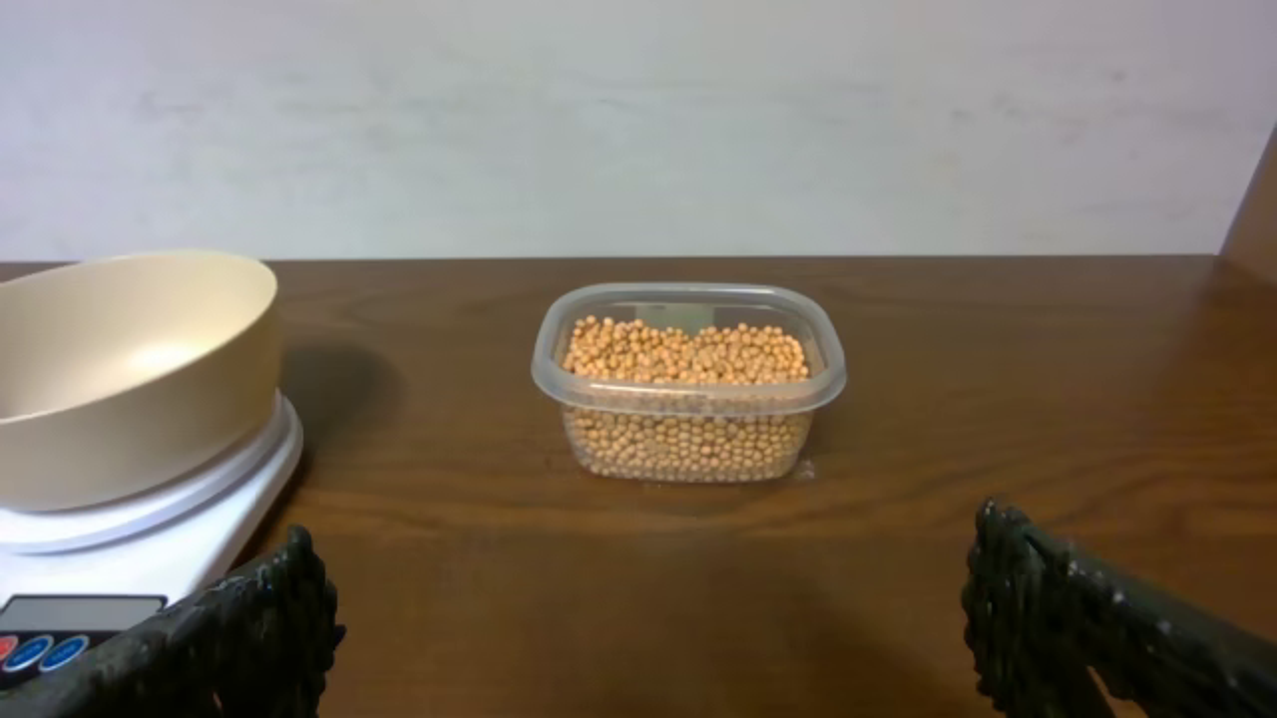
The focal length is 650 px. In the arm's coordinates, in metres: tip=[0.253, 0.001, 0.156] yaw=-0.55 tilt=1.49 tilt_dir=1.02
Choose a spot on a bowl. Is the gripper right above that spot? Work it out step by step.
Bowl: pixel (140, 336)
Spot straight below the gripper: below the picture
Gap right in the picture ≈ -0.289 m
Gap up in the picture ≈ 0.264 m
Picture right, in the arm's axes = (cos(yaw), sin(yaw)) = (cos(-0.55), sin(-0.55)) = (0.853, -0.523)
Picture up, in the arm's axes = (-sin(yaw), cos(yaw)) = (0.523, 0.853)
Move = gap right · picture right + gap up · picture up = -0.289 · (0.853, -0.523) + 0.264 · (0.523, 0.853) = (-0.108, 0.376) m
Target = tip + move = (0.253, 0.001) + (-0.108, 0.376) = (0.145, 0.377) m
Distance to move = √((-0.108)² + 0.376²) = 0.391 m
Lined up (within 0.02 m)? 0.391 ≥ 0.02, so no
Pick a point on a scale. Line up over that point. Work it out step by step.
Scale: pixel (104, 561)
Spot straight below the gripper: below the picture
Gap right in the picture ≈ -0.235 m
Gap up in the picture ≈ 0.136 m
Picture right, in the arm's axes = (cos(yaw), sin(yaw)) = (cos(-0.55), sin(-0.55)) = (0.853, -0.523)
Picture up, in the arm's axes = (-sin(yaw), cos(yaw)) = (0.523, 0.853)
Move = gap right · picture right + gap up · picture up = -0.235 · (0.853, -0.523) + 0.136 · (0.523, 0.853) = (-0.129, 0.239) m
Target = tip + move = (0.253, 0.001) + (-0.129, 0.239) = (0.124, 0.240) m
Distance to move = √((-0.129)² + 0.239²) = 0.272 m
Already lined up (within 0.02 m)? 0.272 ≥ 0.02, so no
